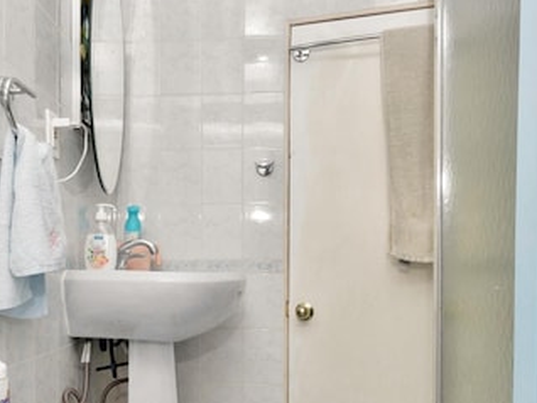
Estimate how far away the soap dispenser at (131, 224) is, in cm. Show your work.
Endpoints: (132, 204), (132, 240)
Real size: about 13.1 cm
Size in the image = 240 - 204 = 36 px
Focal length: about 540 px
Depth = focal length * real size / size in the image = 540 * 13.1 / 36 = 196.5 cm
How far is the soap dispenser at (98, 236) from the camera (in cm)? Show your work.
Endpoints: (100, 203), (100, 269)
Real size: about 21.1 cm
Size in the image = 269 - 203 = 66 px
Depth = focal length * real size / size in the image = 540 * 21.1 / 66 = 172.6 cm
